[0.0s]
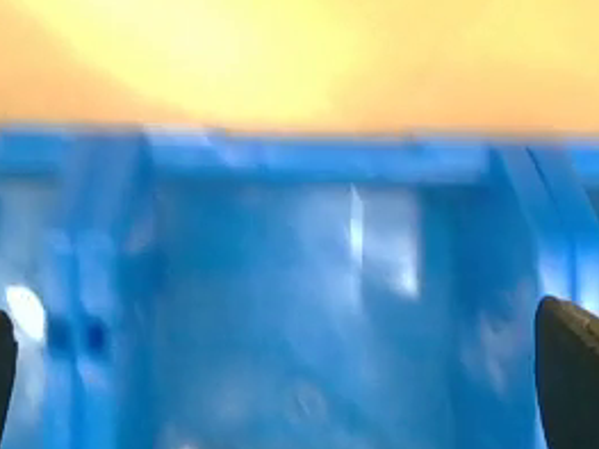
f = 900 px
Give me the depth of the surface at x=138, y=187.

308 mm

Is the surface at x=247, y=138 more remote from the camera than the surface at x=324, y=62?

no

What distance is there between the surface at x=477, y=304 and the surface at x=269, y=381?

96 mm

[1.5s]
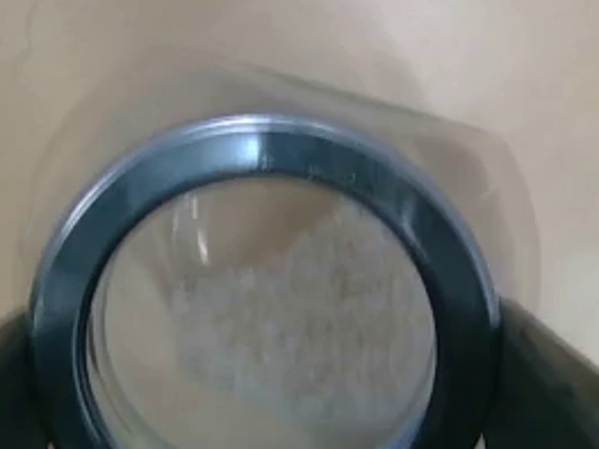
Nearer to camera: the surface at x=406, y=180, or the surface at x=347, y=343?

the surface at x=406, y=180

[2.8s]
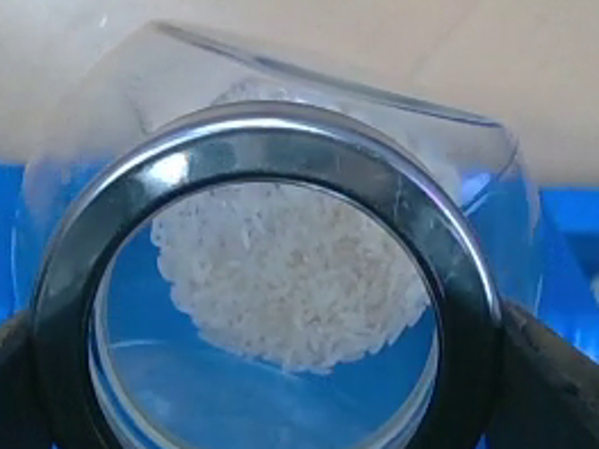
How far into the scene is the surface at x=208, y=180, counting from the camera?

128 mm

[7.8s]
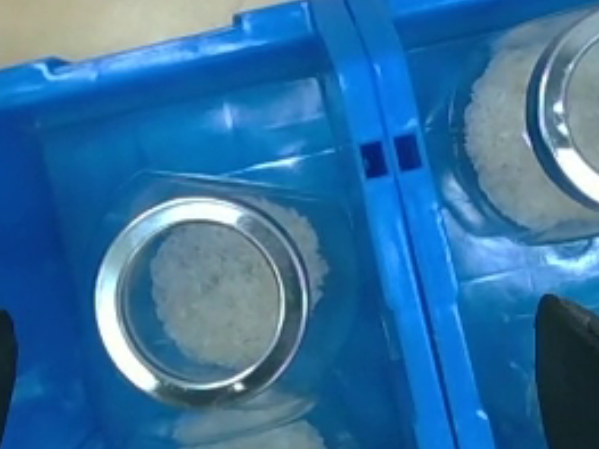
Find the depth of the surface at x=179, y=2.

389 mm

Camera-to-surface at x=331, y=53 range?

286 mm

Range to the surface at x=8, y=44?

392 mm

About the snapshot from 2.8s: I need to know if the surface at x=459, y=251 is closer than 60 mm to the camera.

no

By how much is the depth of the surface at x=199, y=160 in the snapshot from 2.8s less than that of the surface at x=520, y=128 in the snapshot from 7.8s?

168 mm

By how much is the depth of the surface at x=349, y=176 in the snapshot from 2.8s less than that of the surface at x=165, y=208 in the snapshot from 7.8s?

158 mm

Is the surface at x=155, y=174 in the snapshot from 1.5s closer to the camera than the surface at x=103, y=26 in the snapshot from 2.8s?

yes

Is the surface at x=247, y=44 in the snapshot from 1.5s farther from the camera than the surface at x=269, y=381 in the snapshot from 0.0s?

no

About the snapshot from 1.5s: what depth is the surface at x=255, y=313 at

244 mm

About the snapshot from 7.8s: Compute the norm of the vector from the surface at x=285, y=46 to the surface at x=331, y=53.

55 mm

